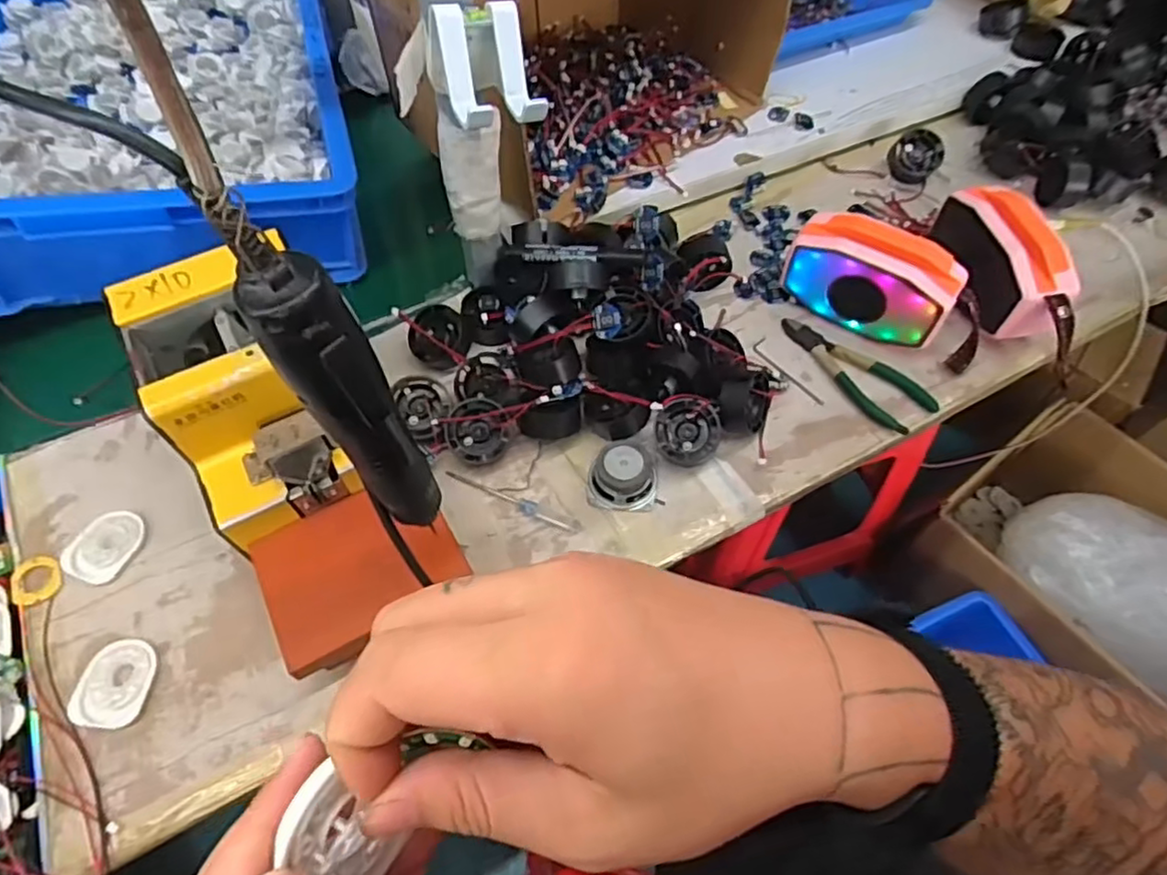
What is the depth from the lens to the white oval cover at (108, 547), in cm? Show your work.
Edge pixels: (74, 578), (139, 514)
Physical size across the view ≈ 7.0 cm
Size in pixels = √((139 - 74)² + (578 - 514)²) = 91 px
Focal length ≈ 670 px
Distance = focal length × physical size / size in pixels = 670 × 7.0 / 91 = 51.5 cm
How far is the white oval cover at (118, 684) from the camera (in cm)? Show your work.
Edge pixels: (138, 638), (94, 729)
Physical size across the view ≈ 7.0 cm
Size in pixels = √((138 - 94)² + (729 - 638)²) = 101 px
Distance = focal length × physical size / size in pixels = 670 × 7.0 / 101 = 46.4 cm
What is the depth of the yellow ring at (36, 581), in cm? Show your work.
Edge pixels: (10, 581), (62, 581)
Physical size across the view ≈ 4.0 cm
Size in pixels = 62 - 10 = 52 px
Distance = focal length × physical size / size in pixels = 670 × 4.0 / 52 = 51.5 cm
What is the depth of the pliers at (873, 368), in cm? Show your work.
Edge pixels: (789, 318), (932, 414)
Physical size across the view ≈ 15.5 cm
Size in pixels = √((932 - 789)² + (414 - 318)²) = 172 px
Distance = focal length × physical size / size in pixels = 670 × 15.5 / 172 = 60.4 cm
